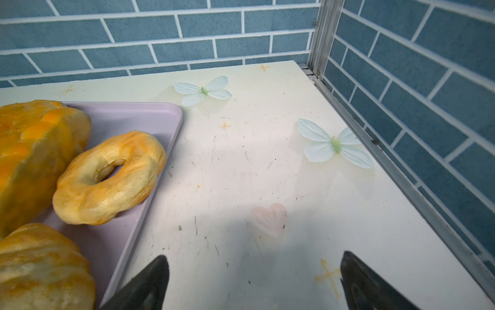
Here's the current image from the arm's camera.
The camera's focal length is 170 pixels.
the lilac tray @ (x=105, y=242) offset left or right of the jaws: Left 13 centimeters.
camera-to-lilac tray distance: 16 centimeters.
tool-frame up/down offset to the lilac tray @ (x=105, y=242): Down 5 centimeters.
